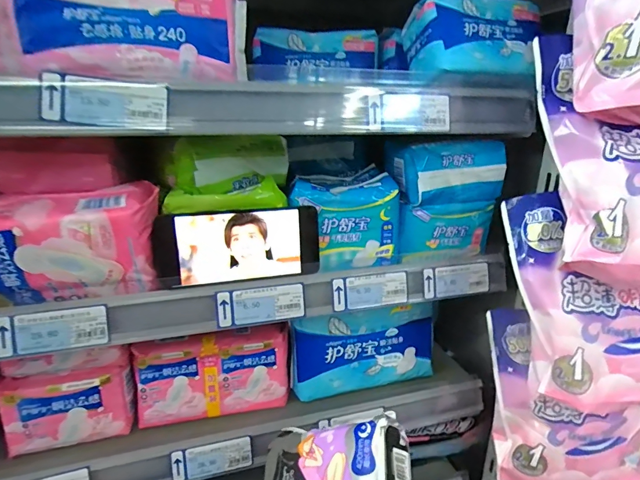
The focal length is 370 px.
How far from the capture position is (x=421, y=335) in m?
0.540

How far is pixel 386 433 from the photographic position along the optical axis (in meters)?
0.312

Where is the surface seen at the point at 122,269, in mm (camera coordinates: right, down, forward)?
(-189, 28, 354)

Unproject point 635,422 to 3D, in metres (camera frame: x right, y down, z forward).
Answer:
(0.397, 0.230, 0.466)

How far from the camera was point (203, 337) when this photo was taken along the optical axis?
0.488 m

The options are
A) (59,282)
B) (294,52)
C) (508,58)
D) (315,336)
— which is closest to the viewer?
(59,282)

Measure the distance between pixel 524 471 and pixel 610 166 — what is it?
37.6cm

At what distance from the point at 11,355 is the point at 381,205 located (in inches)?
15.55

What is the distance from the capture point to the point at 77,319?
1.179 ft

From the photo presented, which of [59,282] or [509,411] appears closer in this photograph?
[59,282]

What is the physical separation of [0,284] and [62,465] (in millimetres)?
232

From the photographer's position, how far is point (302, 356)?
0.502 metres

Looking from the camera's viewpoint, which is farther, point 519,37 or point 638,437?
point 638,437

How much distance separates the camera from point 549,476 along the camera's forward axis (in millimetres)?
454

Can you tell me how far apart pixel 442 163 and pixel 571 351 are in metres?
0.242

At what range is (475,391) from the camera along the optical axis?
21.99 inches

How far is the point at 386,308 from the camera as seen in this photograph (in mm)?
518

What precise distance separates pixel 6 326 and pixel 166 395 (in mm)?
203

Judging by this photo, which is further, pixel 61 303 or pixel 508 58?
pixel 508 58

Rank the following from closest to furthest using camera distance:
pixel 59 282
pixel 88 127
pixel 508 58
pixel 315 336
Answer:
pixel 88 127, pixel 59 282, pixel 508 58, pixel 315 336

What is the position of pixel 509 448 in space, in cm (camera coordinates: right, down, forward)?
(24.9, 27.3, 48.4)

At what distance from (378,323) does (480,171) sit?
0.240m

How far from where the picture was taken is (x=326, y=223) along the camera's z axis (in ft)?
1.392
